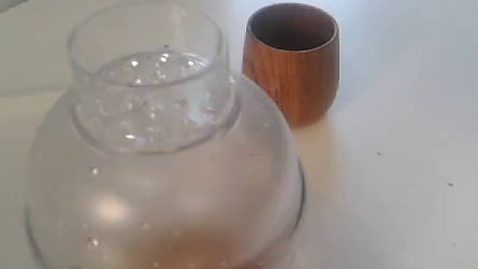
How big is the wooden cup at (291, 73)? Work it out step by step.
Real size ≈ 9.4 cm
Edges: (291, 3), (291, 125)
Size in the image = 125 − 3 = 122 px
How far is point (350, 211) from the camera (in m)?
0.368
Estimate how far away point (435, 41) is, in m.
0.518
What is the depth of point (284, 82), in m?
0.378
